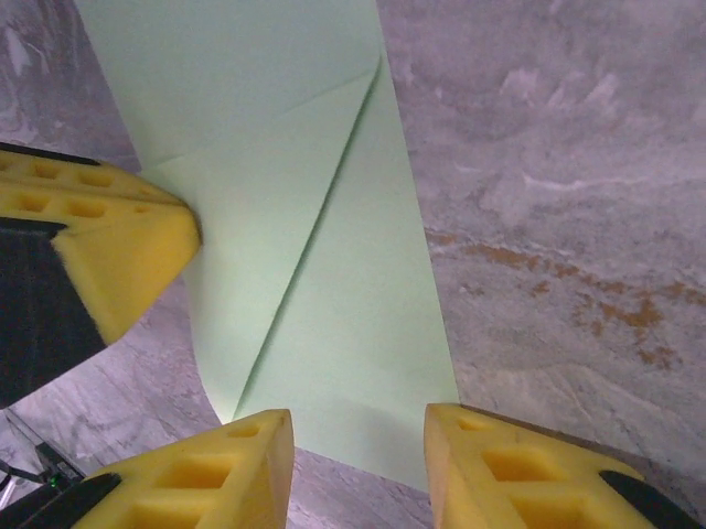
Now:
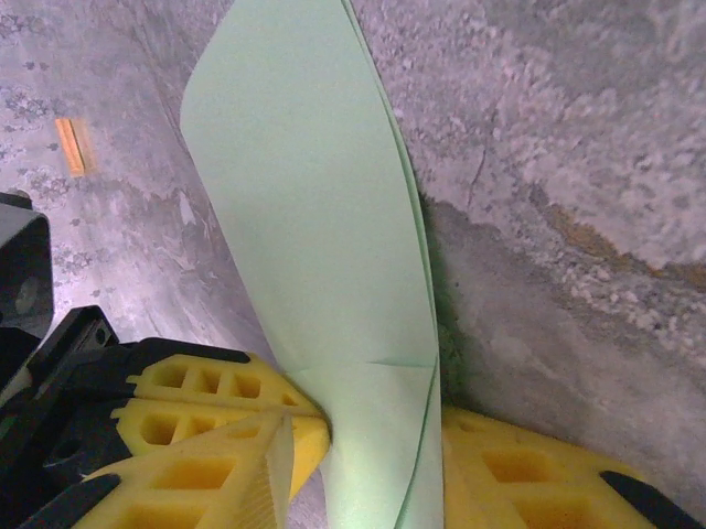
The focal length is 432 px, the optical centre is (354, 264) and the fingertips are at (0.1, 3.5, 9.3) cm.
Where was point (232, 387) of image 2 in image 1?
[74, 178]
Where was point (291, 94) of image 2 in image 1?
out of view
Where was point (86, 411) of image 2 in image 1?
out of view
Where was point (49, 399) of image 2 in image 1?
out of view
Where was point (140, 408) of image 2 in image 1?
out of view
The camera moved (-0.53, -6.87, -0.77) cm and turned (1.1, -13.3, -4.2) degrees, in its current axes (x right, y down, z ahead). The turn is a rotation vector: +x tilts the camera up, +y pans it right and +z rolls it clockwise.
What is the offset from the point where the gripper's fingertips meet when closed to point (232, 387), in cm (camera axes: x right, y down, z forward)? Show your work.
In image 1: (74, 178)
Lens distortion: small
Corrected for the turn = (74, 178) rotated by (-1.1, 13.3, 4.2) degrees = (206, 181)
Disparity in y = 181 - 387 = -206 px
Pixels from centre = 181 - 264 = -83 px
Depth = (focal length * move down - pixels from centre * move ahead) / disparity = (432 * (-6.87) - (-83) * (-0.77)) / (-206) = (-2967.84 - 63.91) / (-206) = -3031.75 / (-206) = 14.7 cm
Right of the camera = (x - centre x) * depth / focal length = (232 - 354) * 14.7 / 432 = -4.2 cm
Down from the camera = (y - centre y) * depth / focal length = (387 - 264) * 14.7 / 432 = 4.2 cm
Offset = (right, down, depth) - fingertips = (-4.2, 4.2, 14.7) - (0.1, 3.5, 9.3) = (-4.3, 0.7, 5.4) cm
Between the fingers? no
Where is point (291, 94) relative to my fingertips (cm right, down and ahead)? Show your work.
In image 1: out of view, so can't triangulate
Estimated depth ~ 11.3 cm
Right of the camera = (x - centre x) * depth / focal length = (291 - 354) * 11.3 / 432 = -1.6 cm
Down from the camera = (y - centre y) * depth / focal length = (94 - 264) * 11.3 / 432 = -4.4 cm
Offset = (right, down, depth) - fingertips = (-1.6, -4.4, 11.3) - (0.1, 3.5, 9.3) = (-1.7, -7.9, 2.0) cm
Between the fingers? no
